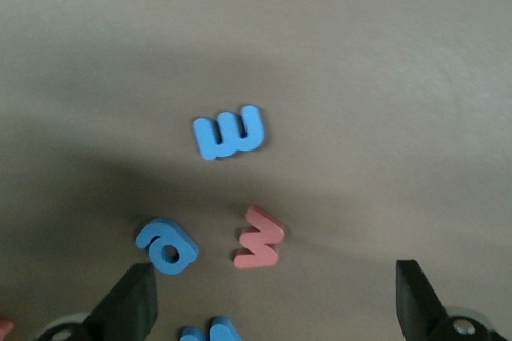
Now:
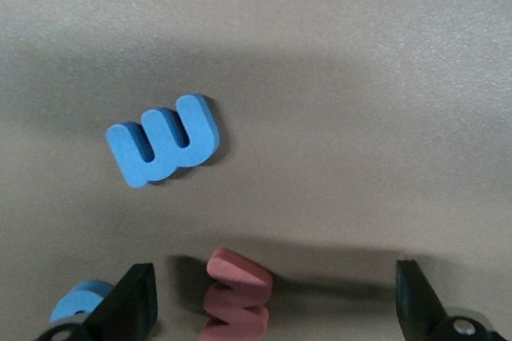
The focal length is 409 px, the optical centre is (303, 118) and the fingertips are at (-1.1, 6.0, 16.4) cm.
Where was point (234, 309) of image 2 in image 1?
[259, 245]
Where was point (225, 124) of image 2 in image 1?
[269, 126]
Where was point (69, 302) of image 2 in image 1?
[149, 230]
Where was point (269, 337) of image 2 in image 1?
[282, 264]
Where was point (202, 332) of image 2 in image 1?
[236, 256]
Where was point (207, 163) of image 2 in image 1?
[255, 150]
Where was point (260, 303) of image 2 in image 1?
[277, 242]
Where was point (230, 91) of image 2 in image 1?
[274, 105]
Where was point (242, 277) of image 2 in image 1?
[268, 224]
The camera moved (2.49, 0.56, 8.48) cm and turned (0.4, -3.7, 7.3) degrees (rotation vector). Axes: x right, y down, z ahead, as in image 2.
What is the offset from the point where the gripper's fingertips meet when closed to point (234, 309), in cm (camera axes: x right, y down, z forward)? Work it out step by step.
Same point in image 1: (259, 245)
Lens distortion: small
Corrected for the turn = (259, 245) rotated by (-0.4, 3.7, -7.3) degrees = (302, 251)
Shift in x = 302 - 234 = 68 px
Pixels from centre = 302 - 303 = -1 px
Depth = (focal length · move right - pixels from centre · move ahead) / shift = (409 · 2.49 - (-1) · 8.48) / 68 = (1018.41 - (-8.48)) / 68 = 1026.89 / 68 = 15.1 cm
Right of the camera = (x - centre x) · depth / focal length = (234 - 303) · 15.1 / 409 = -2.5 cm
Down from the camera = (y - centre y) · depth / focal length = (309 - 118) · 15.1 / 409 = 7.1 cm
Offset = (right, down, depth) - fingertips = (-2.5, 7.1, 15.1) - (-1.1, 6.0, 16.4) = (-1.4, 1.1, -1.3) cm
Would closing now pinch that exact spot? yes
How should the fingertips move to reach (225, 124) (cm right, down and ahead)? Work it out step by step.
Same point in image 1: (269, 126)
Lens distortion: small
Corrected for the turn = (269, 126) rotated by (-0.4, 3.7, -7.3) degrees = (297, 131)
Shift in x = 297 - 225 = 72 px
Pixels from centre = 297 - 303 = -6 px
Depth = (focal length · move right - pixels from centre · move ahead) / shift = (409 · 2.49 - (-6) · 8.48) / 72 = (1018.41 - (-50.88)) / 72 = 1069.29 / 72 = 14.9 cm
Right of the camera = (x - centre x) · depth / focal length = (225 - 303) · 14.9 / 409 = -2.8 cm
Down from the camera = (y - centre y) · depth / focal length = (124 - 118) · 14.9 / 409 = 0.2 cm
Offset = (right, down, depth) - fingertips = (-2.8, 0.2, 14.9) - (-1.1, 6.0, 16.4) = (-1.7, -5.8, -1.5) cm
Would closing now pinch that exact spot? no
